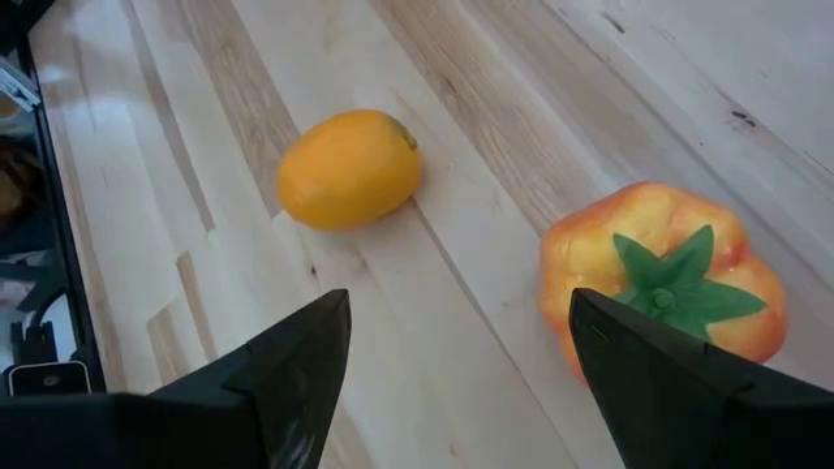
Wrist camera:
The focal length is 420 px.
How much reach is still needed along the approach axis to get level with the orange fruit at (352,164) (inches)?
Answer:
The gripper's remaining advance to be level with the orange fruit at (352,164) is 4.2 inches.
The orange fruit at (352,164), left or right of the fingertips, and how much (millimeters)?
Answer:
The horizontal offset in the image from the tool tip to the orange fruit at (352,164) is 44 millimeters to the left.
